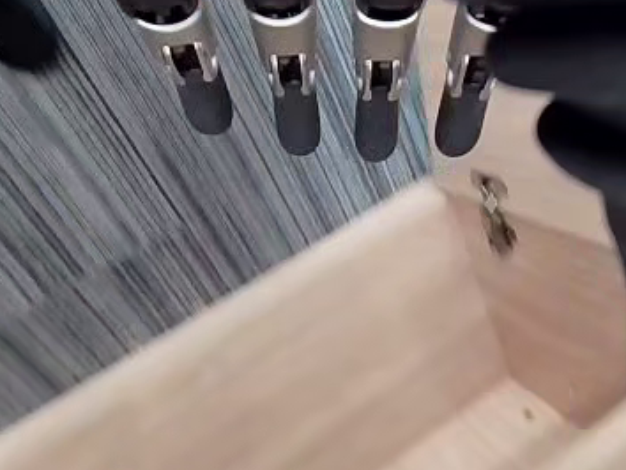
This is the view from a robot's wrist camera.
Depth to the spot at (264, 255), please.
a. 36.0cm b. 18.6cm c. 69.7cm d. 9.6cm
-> c. 69.7cm
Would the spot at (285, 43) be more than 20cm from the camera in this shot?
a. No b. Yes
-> a. No
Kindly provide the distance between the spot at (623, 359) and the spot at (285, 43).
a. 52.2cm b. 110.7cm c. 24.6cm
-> a. 52.2cm
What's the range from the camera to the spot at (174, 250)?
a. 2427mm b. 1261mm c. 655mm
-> c. 655mm
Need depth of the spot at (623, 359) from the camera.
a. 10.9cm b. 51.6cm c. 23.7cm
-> b. 51.6cm
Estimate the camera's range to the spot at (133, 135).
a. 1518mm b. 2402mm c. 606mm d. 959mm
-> c. 606mm
